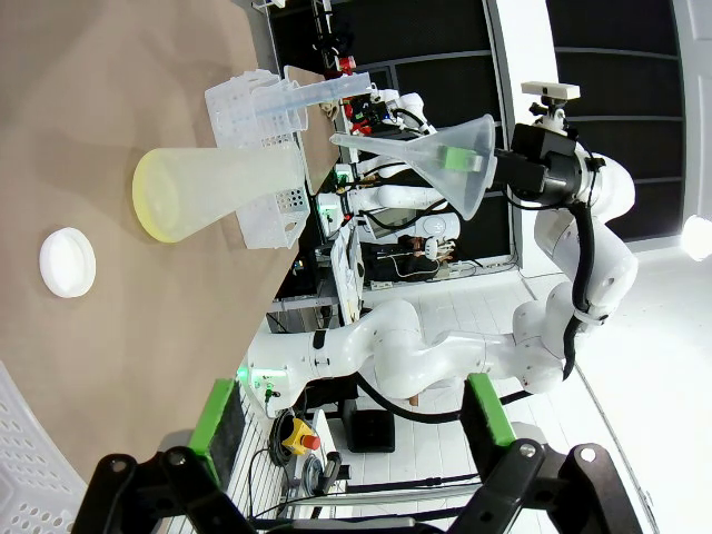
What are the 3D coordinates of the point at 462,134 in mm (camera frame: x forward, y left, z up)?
(341, -99, 127)

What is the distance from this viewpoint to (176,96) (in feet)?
1.488

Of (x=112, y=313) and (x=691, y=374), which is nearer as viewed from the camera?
(x=112, y=313)

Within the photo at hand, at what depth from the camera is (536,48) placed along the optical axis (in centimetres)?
361.0

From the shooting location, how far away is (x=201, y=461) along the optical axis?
0.323 feet

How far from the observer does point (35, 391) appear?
20.7 centimetres

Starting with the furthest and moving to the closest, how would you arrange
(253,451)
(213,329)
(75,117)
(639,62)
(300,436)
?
(639,62), (300,436), (253,451), (213,329), (75,117)

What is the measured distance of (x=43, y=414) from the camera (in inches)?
8.23

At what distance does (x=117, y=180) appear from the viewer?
333 millimetres

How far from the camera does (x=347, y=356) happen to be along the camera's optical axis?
0.863 m

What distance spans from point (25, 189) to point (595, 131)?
513.0 cm

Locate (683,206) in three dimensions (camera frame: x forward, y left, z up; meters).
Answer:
(4.269, -4.663, 0.964)

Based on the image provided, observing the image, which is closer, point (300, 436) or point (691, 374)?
point (300, 436)

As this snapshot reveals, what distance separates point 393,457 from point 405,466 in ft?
0.431

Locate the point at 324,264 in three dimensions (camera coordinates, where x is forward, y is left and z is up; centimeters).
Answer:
(313.1, 22.5, 8.1)

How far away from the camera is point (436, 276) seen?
16.614ft

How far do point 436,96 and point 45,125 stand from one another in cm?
439.9

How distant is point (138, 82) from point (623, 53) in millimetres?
5278

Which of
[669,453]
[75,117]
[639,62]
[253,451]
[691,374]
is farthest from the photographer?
[639,62]

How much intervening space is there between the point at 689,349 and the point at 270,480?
12.860ft

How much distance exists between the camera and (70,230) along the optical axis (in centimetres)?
25.7

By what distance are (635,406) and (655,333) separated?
3.531 feet

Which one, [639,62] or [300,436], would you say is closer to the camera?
[300,436]
